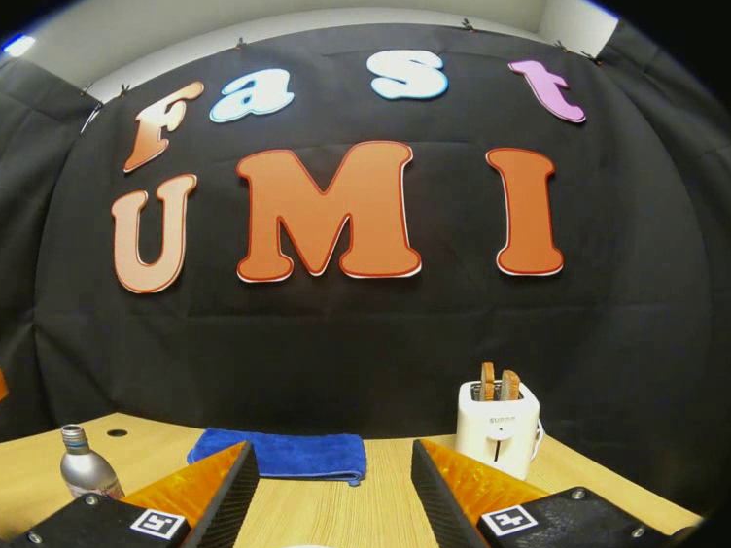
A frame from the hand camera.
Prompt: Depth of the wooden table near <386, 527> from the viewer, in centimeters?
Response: 27.1 cm

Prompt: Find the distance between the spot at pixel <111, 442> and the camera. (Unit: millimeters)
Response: 411 mm

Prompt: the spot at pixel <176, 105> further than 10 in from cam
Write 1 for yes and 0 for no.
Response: 1

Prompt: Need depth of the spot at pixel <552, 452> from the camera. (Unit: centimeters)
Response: 40.7 cm

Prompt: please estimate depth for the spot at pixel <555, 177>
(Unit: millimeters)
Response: 548 mm

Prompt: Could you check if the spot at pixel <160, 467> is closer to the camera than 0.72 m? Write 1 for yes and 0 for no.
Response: 1

